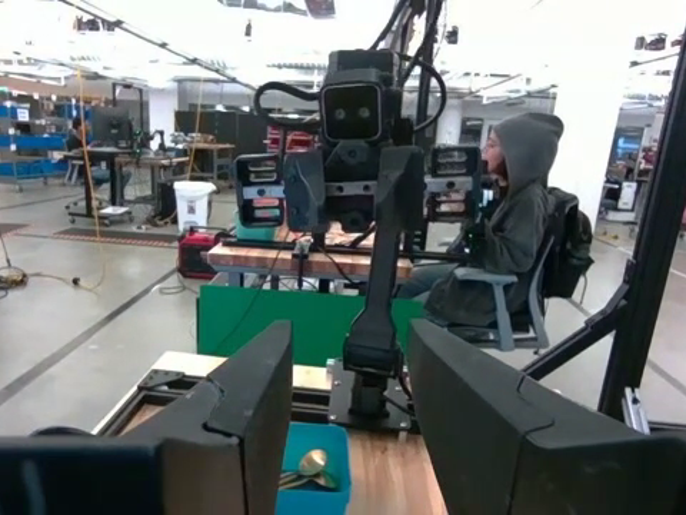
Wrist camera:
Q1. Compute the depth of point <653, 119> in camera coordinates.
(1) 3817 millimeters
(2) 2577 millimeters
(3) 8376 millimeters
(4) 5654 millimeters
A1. 4

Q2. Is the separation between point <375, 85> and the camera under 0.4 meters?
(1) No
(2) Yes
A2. 2

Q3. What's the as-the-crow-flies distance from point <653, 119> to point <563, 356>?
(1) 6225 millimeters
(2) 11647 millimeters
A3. 1

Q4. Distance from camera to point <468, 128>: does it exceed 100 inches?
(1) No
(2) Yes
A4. 2

